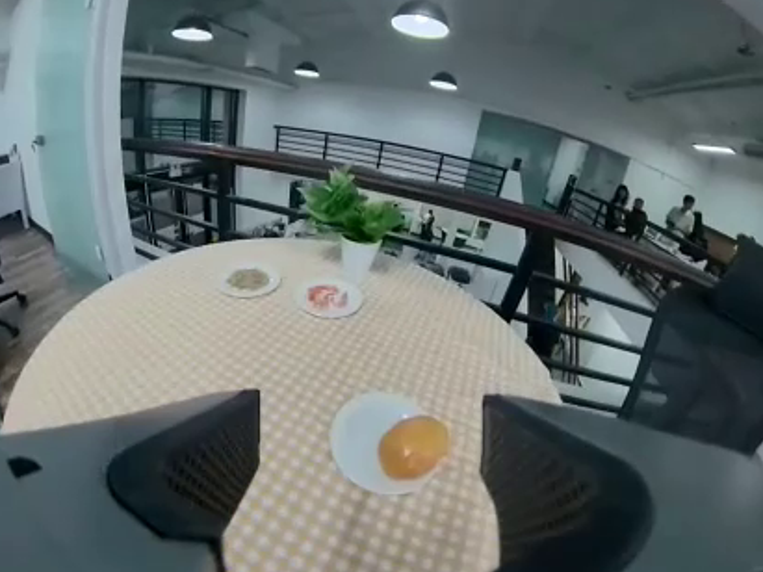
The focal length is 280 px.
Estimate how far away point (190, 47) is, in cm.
341.9
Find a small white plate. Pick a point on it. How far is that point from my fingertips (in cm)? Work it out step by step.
Where the fingertips would meet: pixel (346, 392), depth ≈ 10.7 cm
Small white plate: pixel (344, 286), depth ≈ 66.4 cm
Ahead = object depth - fingertip depth = 66.4 - 10.7 = 55.7 cm
Right of the fingertips ≈ -3.8 cm
Down from the fingertips ≈ 0.8 cm
Distance = √(ahead² + right² + down²) = √(55.7² + (-3.8)² + 0.8²) = 55.8 cm
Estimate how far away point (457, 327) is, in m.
0.59
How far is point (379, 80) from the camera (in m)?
5.79
